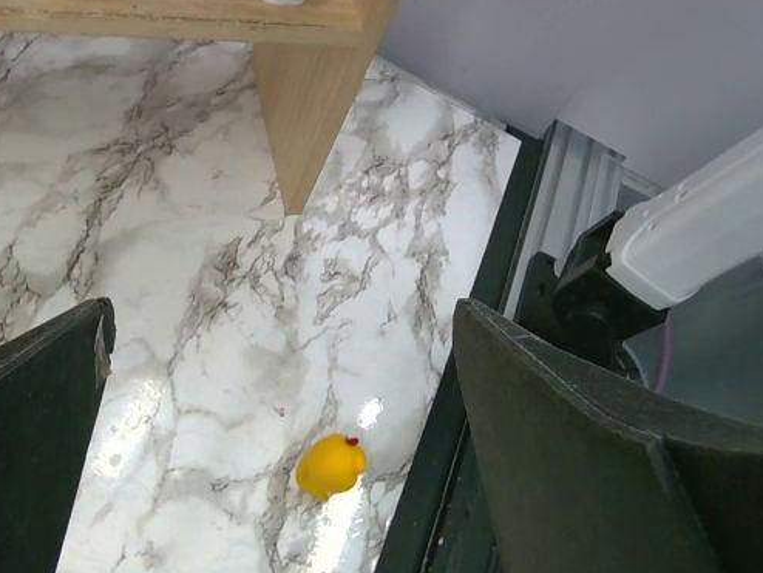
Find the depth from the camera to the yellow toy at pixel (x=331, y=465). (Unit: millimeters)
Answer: 401 mm.
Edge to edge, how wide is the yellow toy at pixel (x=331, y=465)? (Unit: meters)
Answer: 0.036 m.
